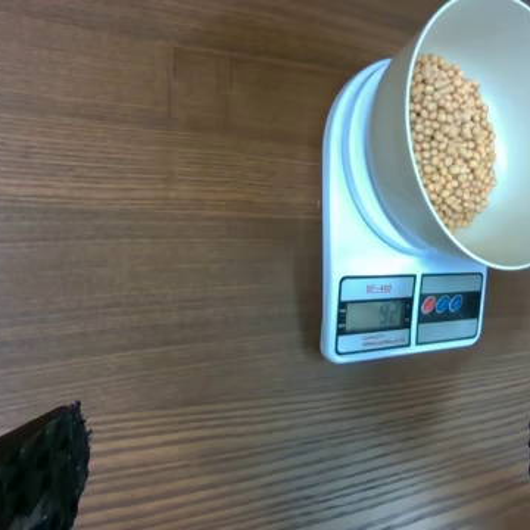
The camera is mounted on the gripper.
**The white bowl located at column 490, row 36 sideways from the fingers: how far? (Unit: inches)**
4 inches right

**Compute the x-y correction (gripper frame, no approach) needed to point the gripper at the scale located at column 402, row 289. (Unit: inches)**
2 inches right, 4 inches down

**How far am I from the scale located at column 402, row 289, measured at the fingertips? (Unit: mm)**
263 millimetres

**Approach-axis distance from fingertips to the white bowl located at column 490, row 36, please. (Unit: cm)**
28 centimetres

